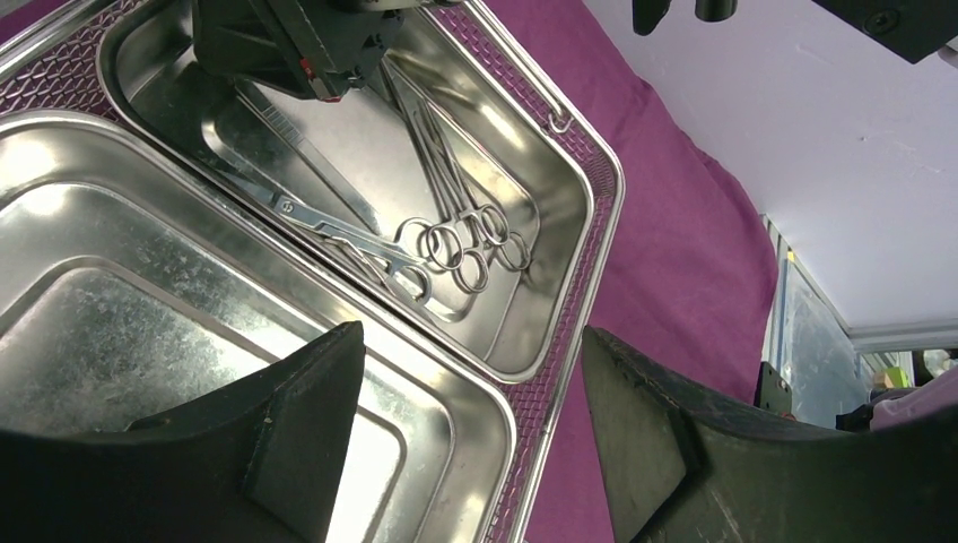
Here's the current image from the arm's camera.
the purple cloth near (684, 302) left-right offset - Right by 0.200 m
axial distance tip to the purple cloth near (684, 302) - 0.199 m
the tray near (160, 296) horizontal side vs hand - Left
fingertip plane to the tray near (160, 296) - 0.041 m
